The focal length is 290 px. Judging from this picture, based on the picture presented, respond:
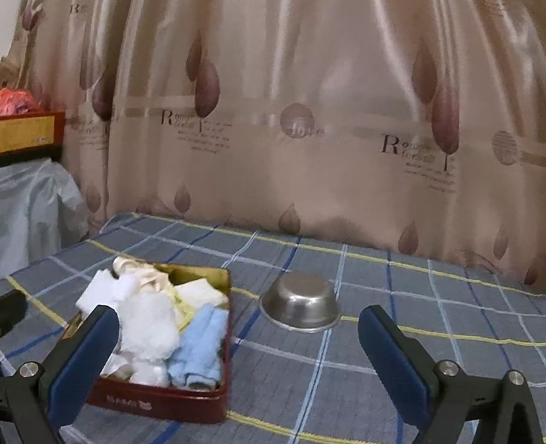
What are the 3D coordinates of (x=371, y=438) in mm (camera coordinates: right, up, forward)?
(103, -204, 205)

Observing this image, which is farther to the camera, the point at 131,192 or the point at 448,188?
the point at 131,192

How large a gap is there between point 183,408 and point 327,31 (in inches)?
26.58

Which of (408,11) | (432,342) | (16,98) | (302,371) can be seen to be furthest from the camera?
(16,98)

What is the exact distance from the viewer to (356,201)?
61.6 cm

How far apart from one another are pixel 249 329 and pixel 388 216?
41.3 cm

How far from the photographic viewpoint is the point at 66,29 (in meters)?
0.665

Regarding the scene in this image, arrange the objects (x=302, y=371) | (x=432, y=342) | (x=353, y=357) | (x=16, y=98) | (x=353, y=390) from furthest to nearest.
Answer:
(x=16, y=98) → (x=432, y=342) → (x=353, y=357) → (x=302, y=371) → (x=353, y=390)

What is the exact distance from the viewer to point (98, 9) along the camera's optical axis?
517mm

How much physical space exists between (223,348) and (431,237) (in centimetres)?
53.4

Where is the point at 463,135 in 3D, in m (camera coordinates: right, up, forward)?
(0.414, 0.181, 0.495)

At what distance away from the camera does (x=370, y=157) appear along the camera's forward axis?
58.6 centimetres

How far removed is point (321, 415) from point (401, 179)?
0.500 metres

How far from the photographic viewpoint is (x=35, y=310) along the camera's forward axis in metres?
0.294

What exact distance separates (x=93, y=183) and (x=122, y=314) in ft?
1.900

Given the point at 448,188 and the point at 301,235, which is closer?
the point at 448,188

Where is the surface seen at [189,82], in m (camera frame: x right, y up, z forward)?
(-0.202, 0.350, 0.634)

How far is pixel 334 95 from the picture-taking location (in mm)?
557

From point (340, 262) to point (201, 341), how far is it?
15.37 inches

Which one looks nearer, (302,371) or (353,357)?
(302,371)

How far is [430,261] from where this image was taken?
59.5cm

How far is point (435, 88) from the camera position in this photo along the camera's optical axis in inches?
18.43

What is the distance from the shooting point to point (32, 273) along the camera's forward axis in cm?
37.4
